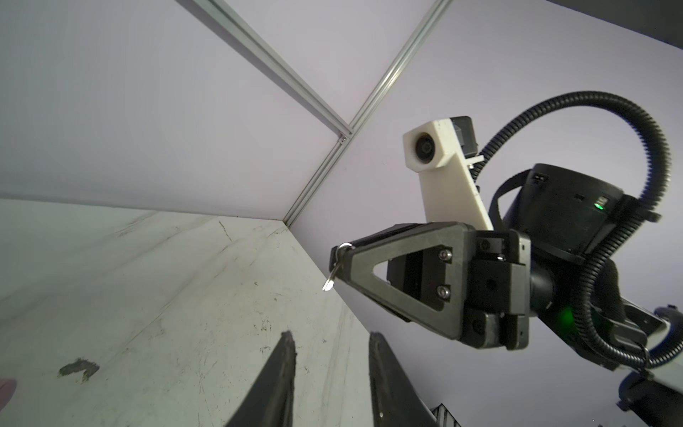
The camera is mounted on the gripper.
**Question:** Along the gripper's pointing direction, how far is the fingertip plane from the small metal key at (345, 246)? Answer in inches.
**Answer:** Roughly 2.4 inches.

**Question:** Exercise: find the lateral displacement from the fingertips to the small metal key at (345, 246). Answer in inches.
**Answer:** Right 0.3 inches.

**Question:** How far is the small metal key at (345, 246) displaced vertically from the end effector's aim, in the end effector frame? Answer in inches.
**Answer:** Up 0.1 inches.

